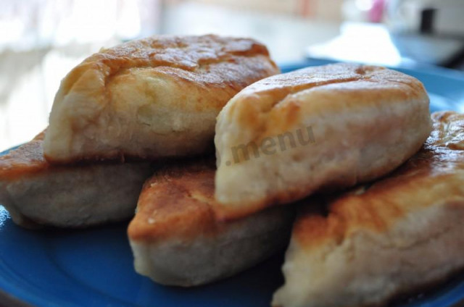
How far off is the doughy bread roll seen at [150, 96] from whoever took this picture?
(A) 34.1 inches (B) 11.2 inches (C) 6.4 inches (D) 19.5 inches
B
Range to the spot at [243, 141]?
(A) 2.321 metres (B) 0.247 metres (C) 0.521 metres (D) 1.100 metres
B
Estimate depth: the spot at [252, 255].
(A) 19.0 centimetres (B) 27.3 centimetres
B
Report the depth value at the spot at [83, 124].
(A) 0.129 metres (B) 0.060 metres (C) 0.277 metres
C
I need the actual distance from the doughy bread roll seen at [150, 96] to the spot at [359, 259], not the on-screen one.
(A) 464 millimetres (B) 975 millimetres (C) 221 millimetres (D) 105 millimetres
D
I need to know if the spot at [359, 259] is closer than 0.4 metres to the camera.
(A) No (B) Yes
B
